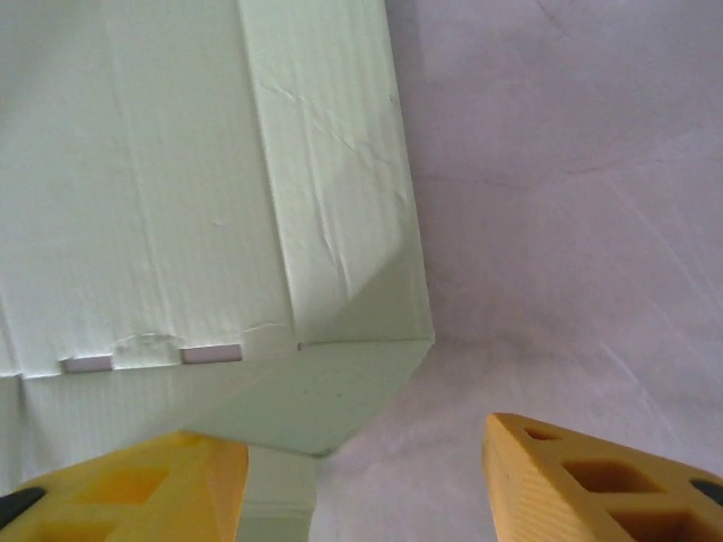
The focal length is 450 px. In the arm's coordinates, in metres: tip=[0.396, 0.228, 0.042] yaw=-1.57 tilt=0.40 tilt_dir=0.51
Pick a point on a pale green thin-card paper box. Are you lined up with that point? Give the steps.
Pale green thin-card paper box: pixel (171, 192)
Spot straight below the gripper: (383, 393)
Offset right in the image ≈ -0.059 m
Offset up in the image ≈ 0.054 m
Image right, in the arm's axes = (cos(yaw), sin(yaw)) = (cos(-1.57), sin(-1.57)) = (0.001, -1.000)
Image up, in the arm's axes = (-sin(yaw), cos(yaw)) = (1.000, 0.001)
Move = offset right * image right + offset up * image up = -0.059 * (0.001, -1.000) + 0.054 * (1.000, 0.001) = (0.054, 0.059) m
Target = tip + move = (0.396, 0.228) + (0.054, 0.059) = (0.450, 0.287) m
Length of the move = sqrt(0.054^2 + 0.059^2) = 0.080 m
Lined up (within 0.02 m)? 0.080 >= 0.02, so no
